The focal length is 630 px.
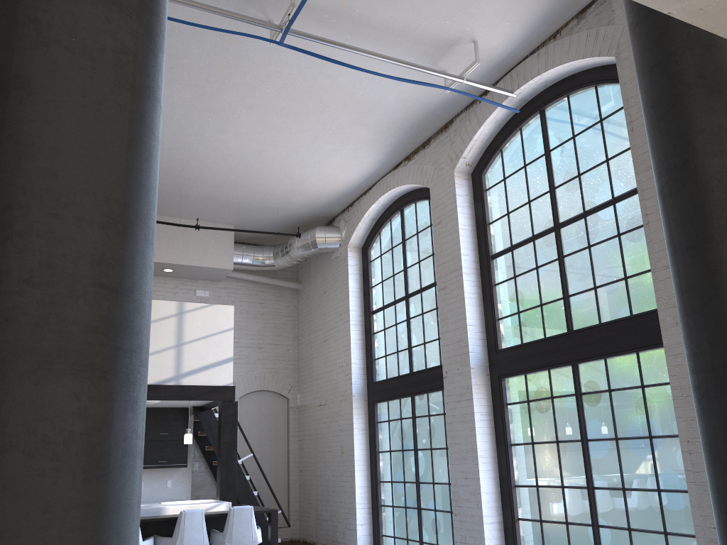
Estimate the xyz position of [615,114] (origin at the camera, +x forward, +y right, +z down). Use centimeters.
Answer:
(590, 236, -157)

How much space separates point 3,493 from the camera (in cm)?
137

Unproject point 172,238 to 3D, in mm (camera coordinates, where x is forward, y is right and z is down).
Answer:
(10483, -3174, -724)

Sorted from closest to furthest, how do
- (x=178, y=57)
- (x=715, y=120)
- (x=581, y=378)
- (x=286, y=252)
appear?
1. (x=715, y=120)
2. (x=581, y=378)
3. (x=178, y=57)
4. (x=286, y=252)

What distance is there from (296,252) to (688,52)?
26.3ft

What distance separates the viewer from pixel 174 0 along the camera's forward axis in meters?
5.20

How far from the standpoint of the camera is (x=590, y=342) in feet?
19.2

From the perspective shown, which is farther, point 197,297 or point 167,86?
point 197,297

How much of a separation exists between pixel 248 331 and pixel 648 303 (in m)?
7.67

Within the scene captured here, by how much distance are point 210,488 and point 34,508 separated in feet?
32.1

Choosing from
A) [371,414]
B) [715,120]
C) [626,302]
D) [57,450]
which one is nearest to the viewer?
[57,450]

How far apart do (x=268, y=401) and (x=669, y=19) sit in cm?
942

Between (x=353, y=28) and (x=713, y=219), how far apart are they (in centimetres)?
413

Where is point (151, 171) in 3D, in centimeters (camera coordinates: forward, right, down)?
(184, -62, -32)

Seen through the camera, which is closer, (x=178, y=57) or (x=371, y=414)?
(x=178, y=57)

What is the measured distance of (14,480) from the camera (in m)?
1.39

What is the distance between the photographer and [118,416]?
5.15 ft

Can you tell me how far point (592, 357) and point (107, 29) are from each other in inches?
202

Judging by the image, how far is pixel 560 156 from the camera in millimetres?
6504

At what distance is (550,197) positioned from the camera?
6.54 meters

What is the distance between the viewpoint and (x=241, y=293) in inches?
459

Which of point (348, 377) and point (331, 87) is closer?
point (331, 87)

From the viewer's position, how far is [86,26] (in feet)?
5.67
